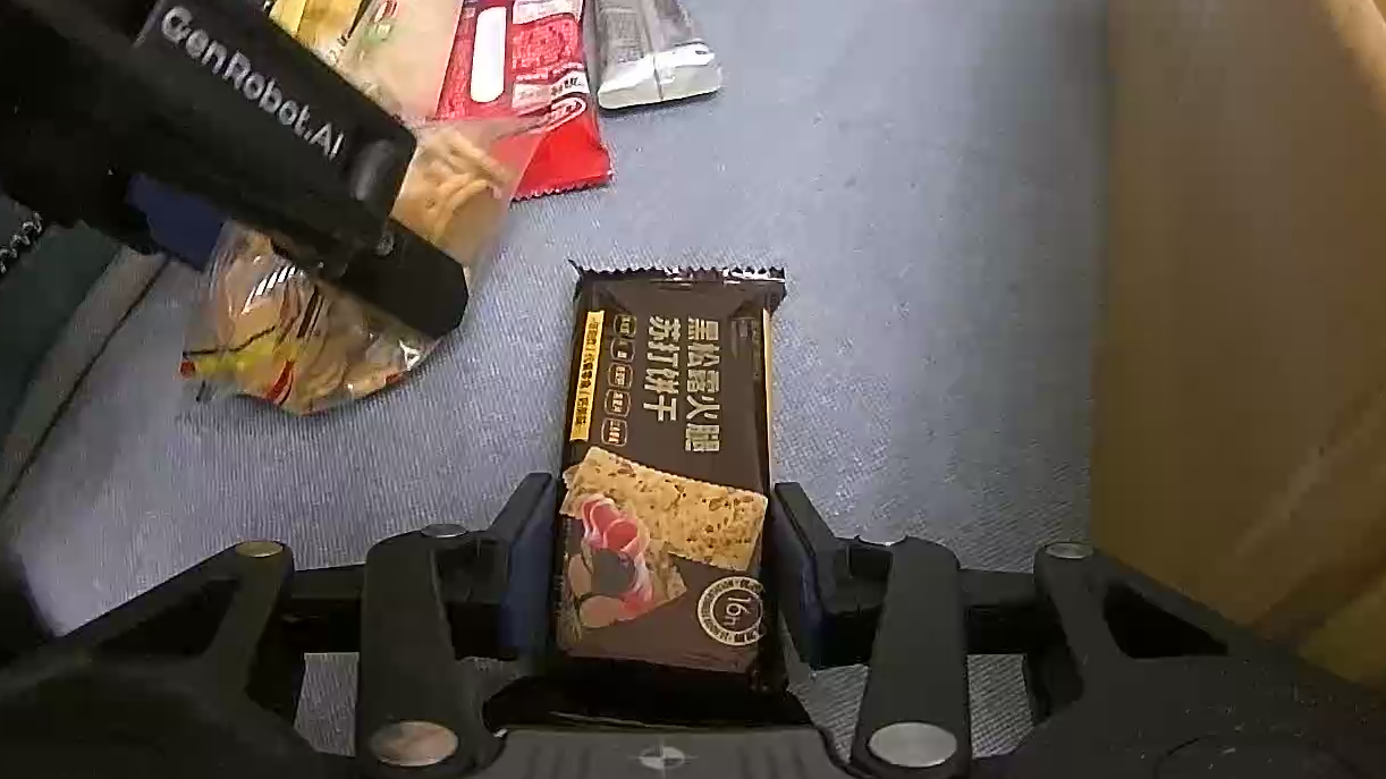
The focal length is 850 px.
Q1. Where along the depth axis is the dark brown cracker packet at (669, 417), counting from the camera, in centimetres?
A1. 15.3 cm

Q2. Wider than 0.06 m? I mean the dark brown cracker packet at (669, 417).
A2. No

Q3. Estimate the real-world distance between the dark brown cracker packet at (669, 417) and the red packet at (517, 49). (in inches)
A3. 7.1 in

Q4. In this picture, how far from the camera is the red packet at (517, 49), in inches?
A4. 11.3 in

